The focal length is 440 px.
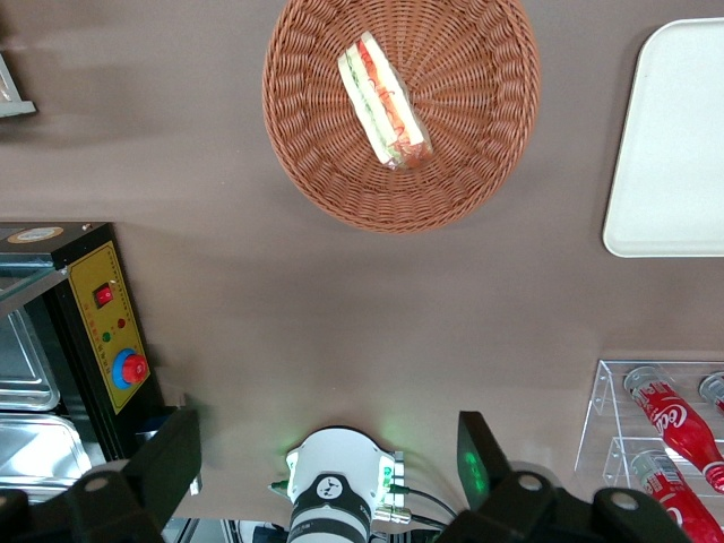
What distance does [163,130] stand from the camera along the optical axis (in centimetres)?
55.4

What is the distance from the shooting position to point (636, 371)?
25.01 inches

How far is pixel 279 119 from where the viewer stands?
492 mm

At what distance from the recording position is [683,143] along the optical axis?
0.508 metres

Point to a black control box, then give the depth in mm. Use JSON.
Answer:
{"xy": [109, 328], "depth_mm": 606}

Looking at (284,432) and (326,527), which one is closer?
(326,527)

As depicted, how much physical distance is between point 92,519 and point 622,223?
61.3 cm

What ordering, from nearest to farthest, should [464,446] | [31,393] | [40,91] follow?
1. [464,446]
2. [40,91]
3. [31,393]

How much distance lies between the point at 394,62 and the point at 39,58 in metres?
0.430

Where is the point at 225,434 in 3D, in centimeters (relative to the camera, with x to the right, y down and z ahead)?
(-24.7, 27.9, 77.4)

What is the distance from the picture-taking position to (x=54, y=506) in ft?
0.335

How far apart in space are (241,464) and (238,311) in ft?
1.072

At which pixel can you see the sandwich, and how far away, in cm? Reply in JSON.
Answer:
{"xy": [382, 98], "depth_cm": 42.9}

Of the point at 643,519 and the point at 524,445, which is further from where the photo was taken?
the point at 524,445

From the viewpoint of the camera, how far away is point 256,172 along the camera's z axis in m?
0.567

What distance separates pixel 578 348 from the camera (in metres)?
0.639

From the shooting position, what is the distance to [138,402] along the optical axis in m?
0.678

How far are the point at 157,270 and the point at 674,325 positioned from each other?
0.743 metres

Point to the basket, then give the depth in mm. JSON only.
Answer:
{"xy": [338, 191], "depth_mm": 539}

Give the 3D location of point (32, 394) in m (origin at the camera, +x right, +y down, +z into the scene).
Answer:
(-0.462, 0.162, 0.606)
